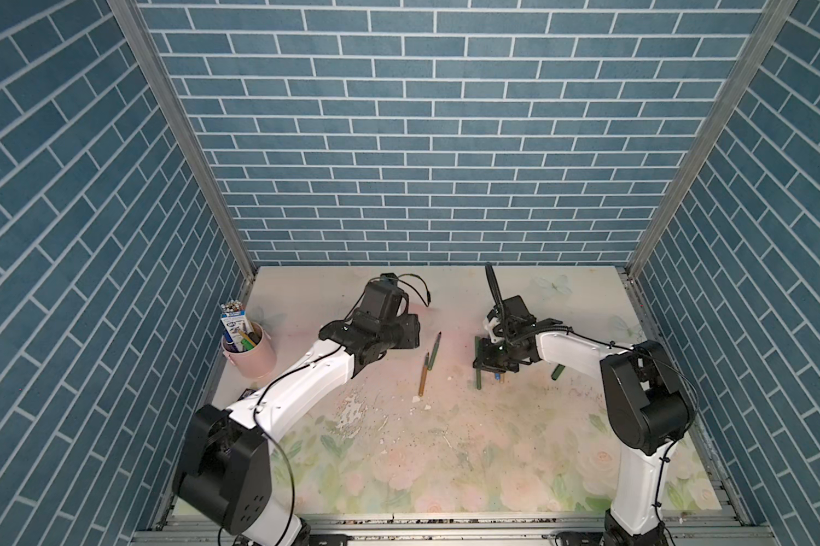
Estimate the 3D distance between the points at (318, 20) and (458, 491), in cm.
97.0
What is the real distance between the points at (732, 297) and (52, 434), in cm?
127.1
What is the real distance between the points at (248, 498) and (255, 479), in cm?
2.5
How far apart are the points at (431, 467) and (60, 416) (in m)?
0.649
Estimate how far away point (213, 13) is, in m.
0.761
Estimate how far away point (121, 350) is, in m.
0.742
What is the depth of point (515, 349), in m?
0.762
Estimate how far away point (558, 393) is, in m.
0.982
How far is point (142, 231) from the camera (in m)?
0.799
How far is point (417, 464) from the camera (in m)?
0.864
